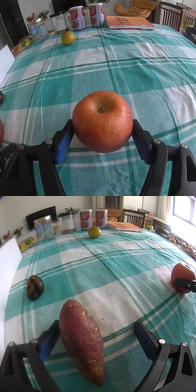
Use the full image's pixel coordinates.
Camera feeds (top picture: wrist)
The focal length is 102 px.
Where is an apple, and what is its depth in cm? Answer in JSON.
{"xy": [102, 121], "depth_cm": 8.1}
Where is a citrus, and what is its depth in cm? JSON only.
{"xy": [67, 37], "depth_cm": 28.0}
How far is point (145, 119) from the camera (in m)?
0.139
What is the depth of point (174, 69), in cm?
19.6
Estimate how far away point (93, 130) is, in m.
0.081
